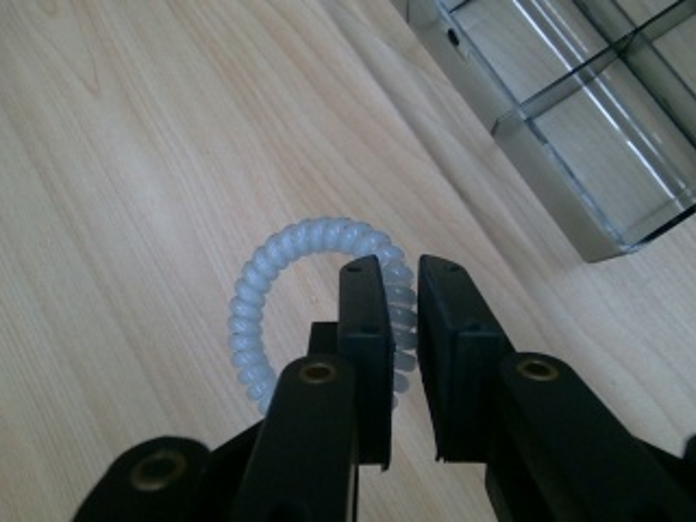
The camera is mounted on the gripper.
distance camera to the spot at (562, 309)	7 inches
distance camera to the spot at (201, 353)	8 inches
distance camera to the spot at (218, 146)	8 inches
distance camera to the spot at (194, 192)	8 inches
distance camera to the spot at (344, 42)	8 inches
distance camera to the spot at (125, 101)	8 inches
